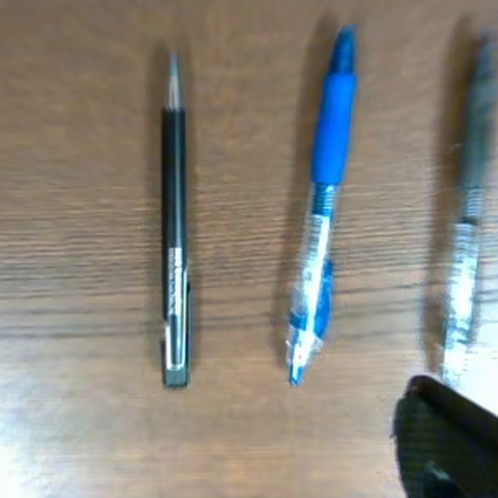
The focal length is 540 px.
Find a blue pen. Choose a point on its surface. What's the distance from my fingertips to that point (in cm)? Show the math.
Where the fingertips would meet: pixel (185, 406), depth ~ 9.5 cm
Blue pen: pixel (313, 287), depth ~ 21.8 cm
Ahead = object depth - fingertip depth = 21.8 - 9.5 = 12.3 cm
Right of the fingertips ~ 5.1 cm
Down from the fingertips ~ -0.5 cm
Total distance = sqrt(ahead**2 + right**2 + down**2) = sqrt(12.3**2 + 5.1**2 + (-0.5)**2) = 13.3 cm
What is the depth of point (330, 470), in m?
0.249
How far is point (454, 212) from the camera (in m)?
0.214
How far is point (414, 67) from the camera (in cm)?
20.1
